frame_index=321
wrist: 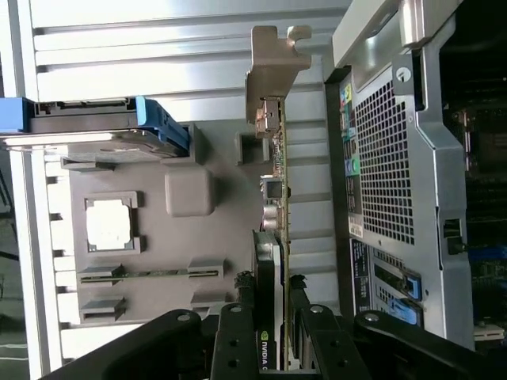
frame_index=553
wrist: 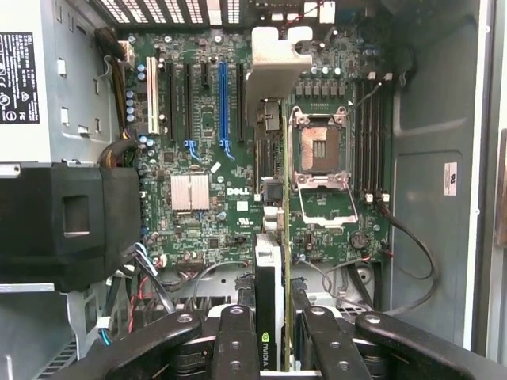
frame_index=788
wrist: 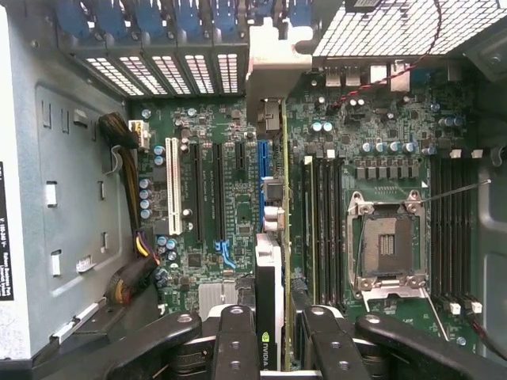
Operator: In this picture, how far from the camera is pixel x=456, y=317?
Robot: Roughly 30.1 centimeters from the viewpoint.
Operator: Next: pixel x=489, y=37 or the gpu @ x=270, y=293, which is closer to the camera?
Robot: The gpu @ x=270, y=293 is nearer.
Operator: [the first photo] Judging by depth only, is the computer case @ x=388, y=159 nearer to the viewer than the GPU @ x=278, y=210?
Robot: no
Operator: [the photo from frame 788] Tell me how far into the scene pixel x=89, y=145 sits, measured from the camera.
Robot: Approximately 21.3 centimeters.
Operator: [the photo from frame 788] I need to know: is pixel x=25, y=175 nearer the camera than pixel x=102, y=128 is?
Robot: yes
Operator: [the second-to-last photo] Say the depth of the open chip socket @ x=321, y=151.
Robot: Somewhere near 38.1 centimeters.
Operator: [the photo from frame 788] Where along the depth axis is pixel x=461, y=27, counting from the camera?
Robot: Its depth is about 21.0 centimeters.
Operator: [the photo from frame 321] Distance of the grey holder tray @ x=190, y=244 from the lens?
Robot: About 33.0 centimeters from the camera.
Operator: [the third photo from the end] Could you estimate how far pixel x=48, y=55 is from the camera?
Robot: About 33.2 centimeters from the camera.
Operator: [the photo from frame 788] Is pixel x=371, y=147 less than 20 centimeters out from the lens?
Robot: no
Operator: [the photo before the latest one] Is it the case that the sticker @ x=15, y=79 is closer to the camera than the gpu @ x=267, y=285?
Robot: no
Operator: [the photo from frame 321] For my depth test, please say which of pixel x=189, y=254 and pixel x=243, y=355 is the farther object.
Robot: Pixel x=189, y=254 lies farther out.
